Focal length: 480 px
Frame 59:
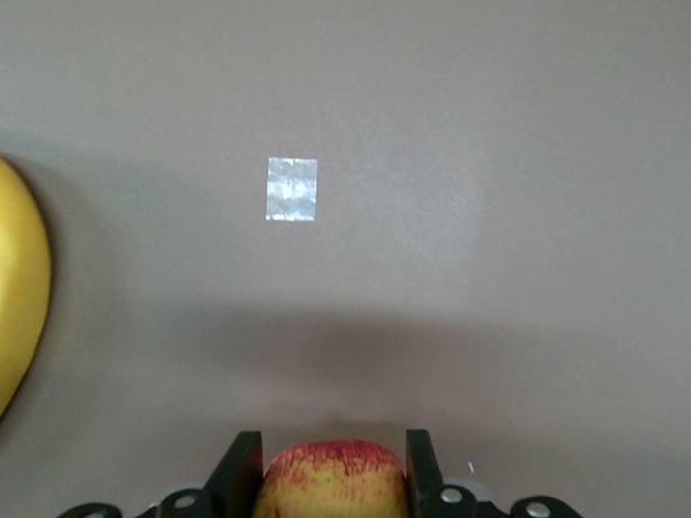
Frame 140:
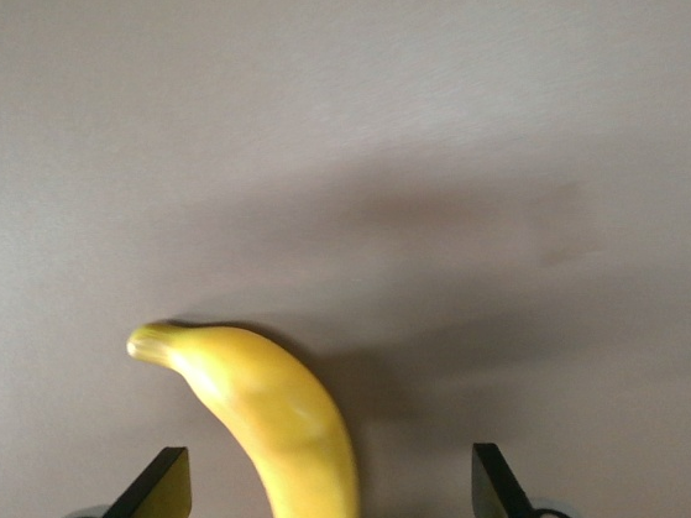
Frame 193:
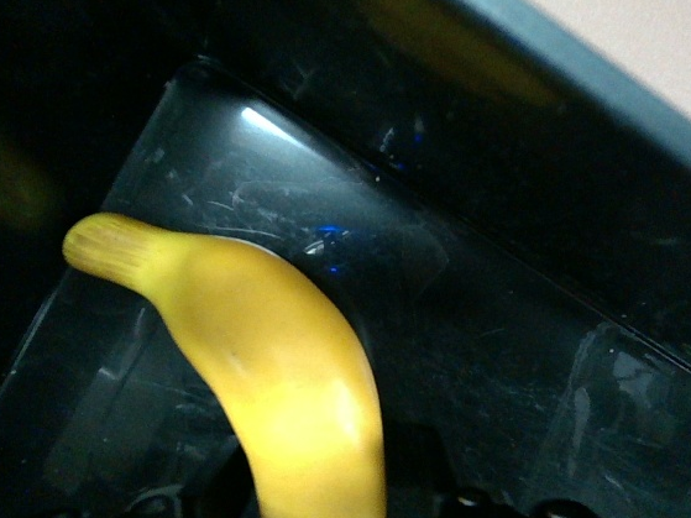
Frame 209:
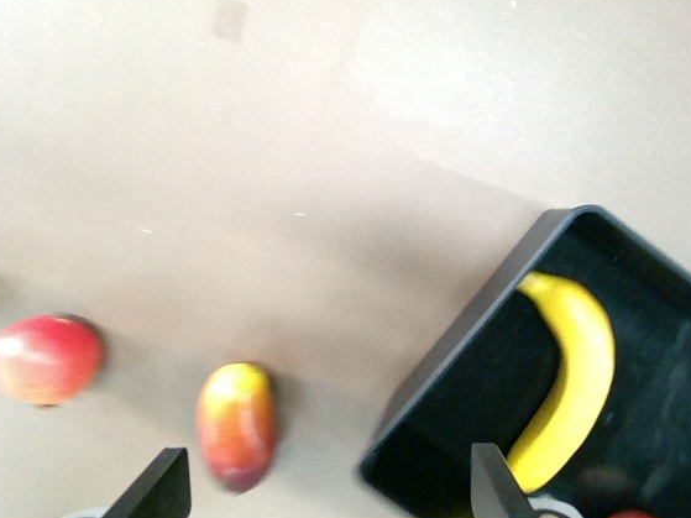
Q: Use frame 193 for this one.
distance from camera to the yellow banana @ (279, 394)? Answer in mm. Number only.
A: 118
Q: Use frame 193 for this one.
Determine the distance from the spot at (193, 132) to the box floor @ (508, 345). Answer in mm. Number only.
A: 115
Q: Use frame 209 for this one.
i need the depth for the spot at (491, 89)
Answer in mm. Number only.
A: 357
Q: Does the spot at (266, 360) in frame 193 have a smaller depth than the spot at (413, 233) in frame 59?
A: Yes
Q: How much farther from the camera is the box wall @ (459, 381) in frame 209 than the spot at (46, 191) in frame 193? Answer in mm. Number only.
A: 291
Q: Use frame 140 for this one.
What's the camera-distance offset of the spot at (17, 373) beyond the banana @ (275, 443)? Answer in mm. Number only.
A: 45
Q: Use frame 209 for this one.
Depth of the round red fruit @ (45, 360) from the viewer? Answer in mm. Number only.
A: 421
